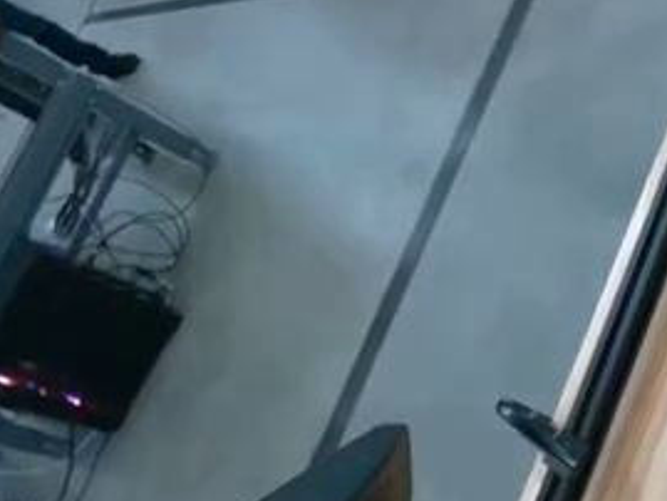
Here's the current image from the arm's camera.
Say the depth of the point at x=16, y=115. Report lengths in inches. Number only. 127.7
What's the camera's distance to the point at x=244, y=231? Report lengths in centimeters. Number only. 280.2
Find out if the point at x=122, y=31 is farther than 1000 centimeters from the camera no
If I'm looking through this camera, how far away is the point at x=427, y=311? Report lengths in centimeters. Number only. 194.7
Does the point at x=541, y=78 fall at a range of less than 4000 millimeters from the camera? yes
